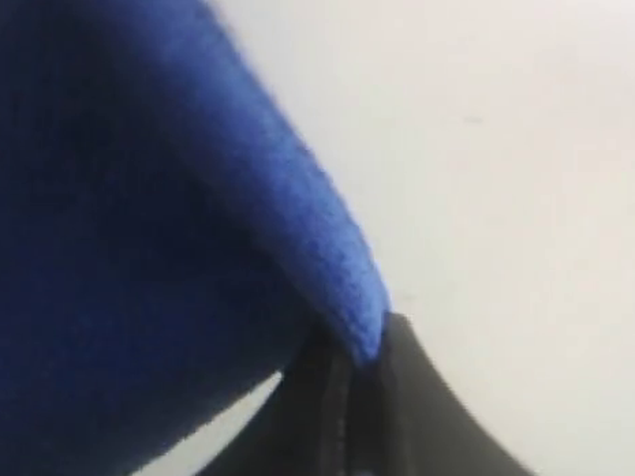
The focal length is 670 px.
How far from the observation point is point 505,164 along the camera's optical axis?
16.6cm

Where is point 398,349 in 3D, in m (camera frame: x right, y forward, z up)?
(0.012, 0.101, -0.017)

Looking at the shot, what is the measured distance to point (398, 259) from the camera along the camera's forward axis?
0.167 metres

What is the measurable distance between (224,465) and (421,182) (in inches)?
4.00

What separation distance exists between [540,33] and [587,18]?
0.043 ft

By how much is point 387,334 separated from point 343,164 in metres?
0.059

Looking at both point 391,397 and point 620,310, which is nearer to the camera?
point 391,397

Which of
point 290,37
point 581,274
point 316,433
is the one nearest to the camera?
point 316,433

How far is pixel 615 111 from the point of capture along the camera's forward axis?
168mm

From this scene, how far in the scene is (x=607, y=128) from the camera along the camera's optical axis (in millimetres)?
170

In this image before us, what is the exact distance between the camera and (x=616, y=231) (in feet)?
0.594

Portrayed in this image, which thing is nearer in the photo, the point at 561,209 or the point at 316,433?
the point at 316,433

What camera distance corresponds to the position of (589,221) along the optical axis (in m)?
0.178

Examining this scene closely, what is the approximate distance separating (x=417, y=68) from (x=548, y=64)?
3.4 centimetres

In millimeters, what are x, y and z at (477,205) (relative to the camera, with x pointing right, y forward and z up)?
(40, 168, 8)

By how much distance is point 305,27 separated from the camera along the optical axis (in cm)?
14.4

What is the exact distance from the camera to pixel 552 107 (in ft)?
0.537

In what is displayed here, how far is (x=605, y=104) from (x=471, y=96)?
0.124 ft

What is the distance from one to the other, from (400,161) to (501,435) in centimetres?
8.8

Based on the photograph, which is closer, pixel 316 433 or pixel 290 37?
pixel 316 433

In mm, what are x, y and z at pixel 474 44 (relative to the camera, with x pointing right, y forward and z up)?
(37, 154, 45)

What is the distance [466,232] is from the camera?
170mm

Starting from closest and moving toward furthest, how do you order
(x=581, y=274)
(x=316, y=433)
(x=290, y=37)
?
(x=316, y=433), (x=290, y=37), (x=581, y=274)
